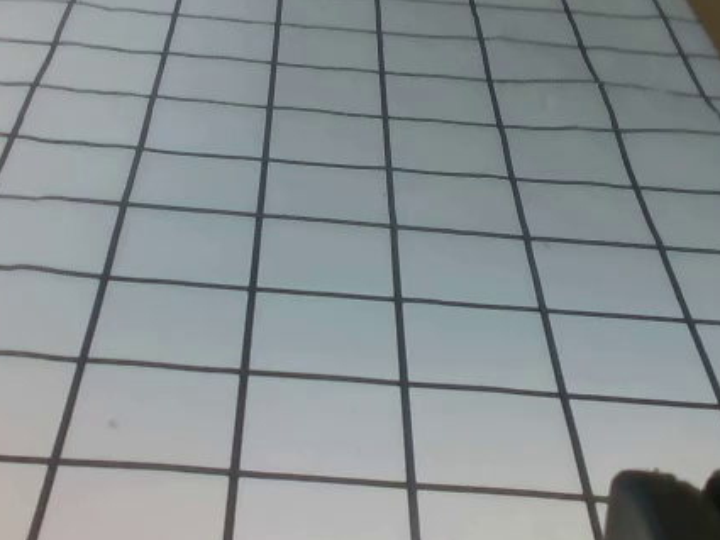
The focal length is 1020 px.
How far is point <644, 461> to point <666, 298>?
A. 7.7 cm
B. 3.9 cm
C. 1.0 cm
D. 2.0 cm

A

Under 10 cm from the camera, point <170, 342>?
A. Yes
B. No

B

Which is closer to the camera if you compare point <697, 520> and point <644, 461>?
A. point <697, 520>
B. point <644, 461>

A

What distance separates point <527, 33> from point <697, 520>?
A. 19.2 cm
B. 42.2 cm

B

